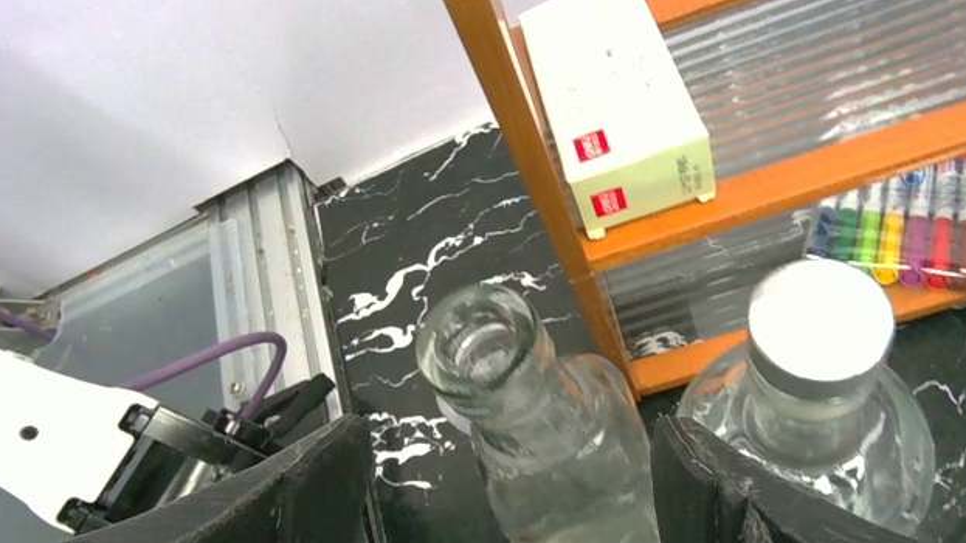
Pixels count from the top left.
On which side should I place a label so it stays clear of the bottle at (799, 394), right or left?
left
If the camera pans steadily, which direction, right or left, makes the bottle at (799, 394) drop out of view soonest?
left
